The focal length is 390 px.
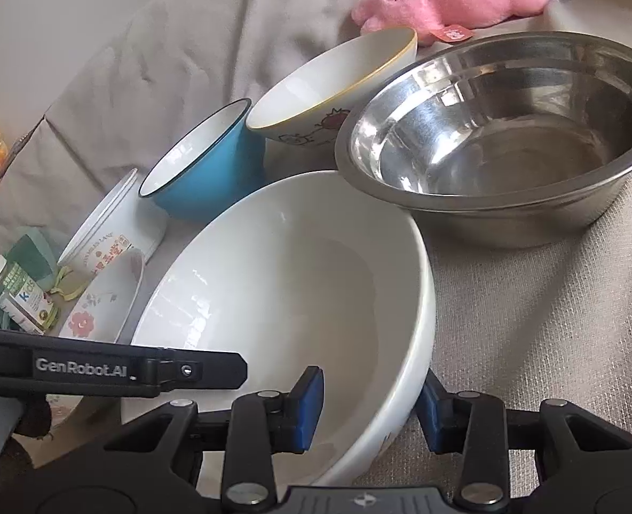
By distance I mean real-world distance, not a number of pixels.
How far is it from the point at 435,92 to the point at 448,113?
0.016 meters

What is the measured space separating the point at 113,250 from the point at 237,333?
0.848 ft

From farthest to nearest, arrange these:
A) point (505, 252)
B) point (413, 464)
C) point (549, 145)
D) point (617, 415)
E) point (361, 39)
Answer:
point (361, 39), point (549, 145), point (505, 252), point (413, 464), point (617, 415)

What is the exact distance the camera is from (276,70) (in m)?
0.538

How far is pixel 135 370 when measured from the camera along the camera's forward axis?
14.6 cm

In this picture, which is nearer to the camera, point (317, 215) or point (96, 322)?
point (317, 215)

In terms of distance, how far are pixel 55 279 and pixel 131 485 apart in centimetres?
87.7

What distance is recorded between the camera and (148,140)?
2.056ft

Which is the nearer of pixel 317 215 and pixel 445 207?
pixel 445 207

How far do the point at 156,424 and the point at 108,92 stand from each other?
67.2 centimetres

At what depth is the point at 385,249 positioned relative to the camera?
0.504 feet

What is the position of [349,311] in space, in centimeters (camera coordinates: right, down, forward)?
(1.4, 2.3, 16.8)

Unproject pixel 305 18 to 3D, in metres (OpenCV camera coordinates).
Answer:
(-0.025, -0.338, 0.494)

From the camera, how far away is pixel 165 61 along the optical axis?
54.5 cm

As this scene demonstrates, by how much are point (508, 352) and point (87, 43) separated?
100.1cm

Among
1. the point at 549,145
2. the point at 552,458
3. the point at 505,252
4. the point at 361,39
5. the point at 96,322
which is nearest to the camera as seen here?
the point at 552,458

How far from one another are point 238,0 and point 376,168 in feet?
1.552

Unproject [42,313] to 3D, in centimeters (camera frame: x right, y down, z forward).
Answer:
(-48.5, 8.9, 57.6)

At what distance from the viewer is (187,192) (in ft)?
1.054

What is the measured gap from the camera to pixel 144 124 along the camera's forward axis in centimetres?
60.9

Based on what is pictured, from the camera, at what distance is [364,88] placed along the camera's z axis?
236 millimetres

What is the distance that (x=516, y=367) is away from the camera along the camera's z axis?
137 mm

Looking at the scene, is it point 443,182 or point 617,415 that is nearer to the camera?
point 617,415
